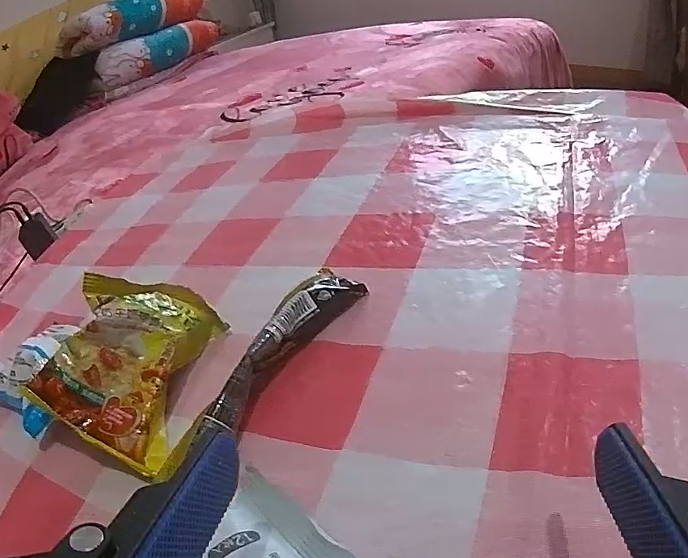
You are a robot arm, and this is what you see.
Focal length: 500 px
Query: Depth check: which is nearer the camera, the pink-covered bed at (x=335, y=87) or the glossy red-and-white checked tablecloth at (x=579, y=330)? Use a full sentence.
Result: In this photo, of the pink-covered bed at (x=335, y=87) and the glossy red-and-white checked tablecloth at (x=579, y=330), the one closer to the camera is the glossy red-and-white checked tablecloth.
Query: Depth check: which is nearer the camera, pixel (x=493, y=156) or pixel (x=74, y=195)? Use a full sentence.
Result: In this photo, of pixel (x=493, y=156) and pixel (x=74, y=195), the one closer to the camera is pixel (x=493, y=156).
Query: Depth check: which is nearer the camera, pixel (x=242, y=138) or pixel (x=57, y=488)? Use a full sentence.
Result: In this photo, of pixel (x=242, y=138) and pixel (x=57, y=488), the one closer to the camera is pixel (x=57, y=488).
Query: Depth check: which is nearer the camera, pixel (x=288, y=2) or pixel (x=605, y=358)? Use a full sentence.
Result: In this photo, of pixel (x=288, y=2) and pixel (x=605, y=358), the one closer to the camera is pixel (x=605, y=358).
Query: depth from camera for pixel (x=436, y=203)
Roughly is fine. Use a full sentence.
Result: The distance from the camera to pixel (x=436, y=203) is 12 inches.
